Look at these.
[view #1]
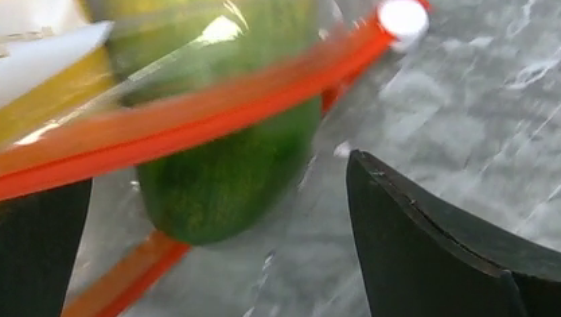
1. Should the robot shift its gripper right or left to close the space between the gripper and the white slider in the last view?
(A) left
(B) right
B
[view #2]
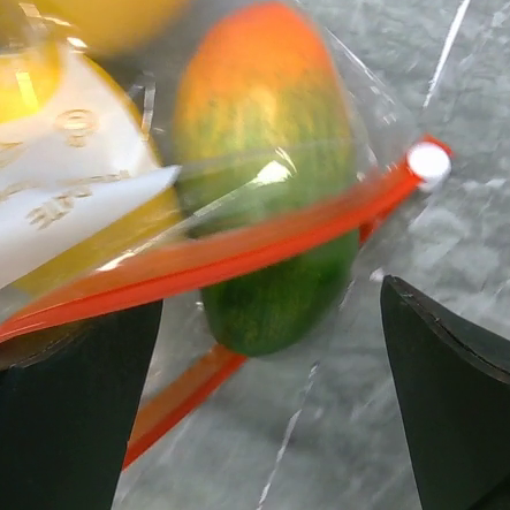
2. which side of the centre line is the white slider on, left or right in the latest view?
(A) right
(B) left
A
